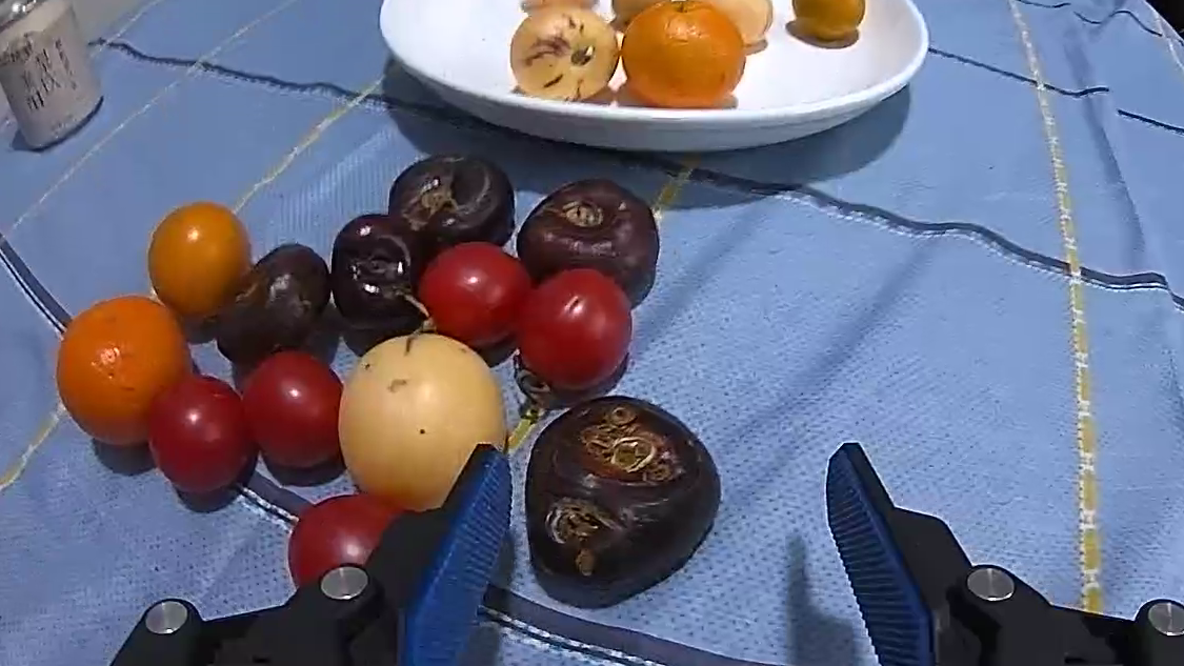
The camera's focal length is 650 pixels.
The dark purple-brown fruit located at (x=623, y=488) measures 4.3 cm across.
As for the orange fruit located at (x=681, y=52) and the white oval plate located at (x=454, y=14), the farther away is the white oval plate.
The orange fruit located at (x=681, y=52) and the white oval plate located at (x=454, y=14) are 14.0 cm apart.
